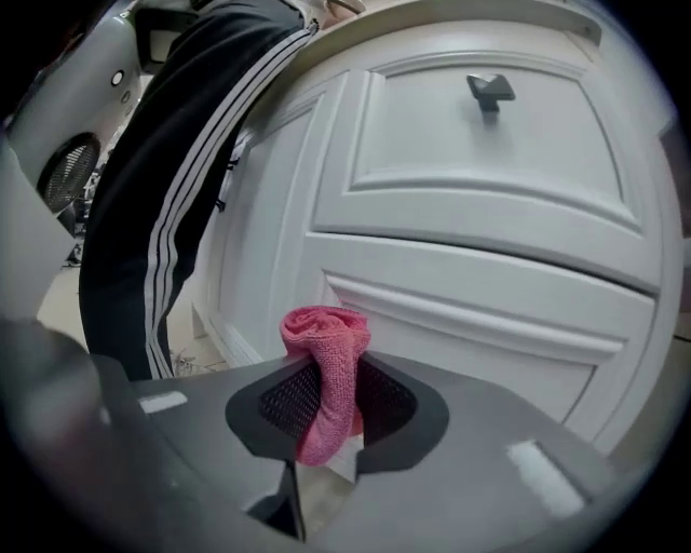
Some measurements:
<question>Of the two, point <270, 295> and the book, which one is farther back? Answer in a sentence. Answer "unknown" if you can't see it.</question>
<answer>unknown</answer>
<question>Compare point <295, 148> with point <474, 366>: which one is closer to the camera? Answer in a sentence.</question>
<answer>Between point <295, 148> and point <474, 366>, the one that comes first in depth is point <474, 366>.</answer>
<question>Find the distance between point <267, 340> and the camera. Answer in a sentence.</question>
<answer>In this image, the depth of point <267, 340> is roughly 0.176 m.</answer>
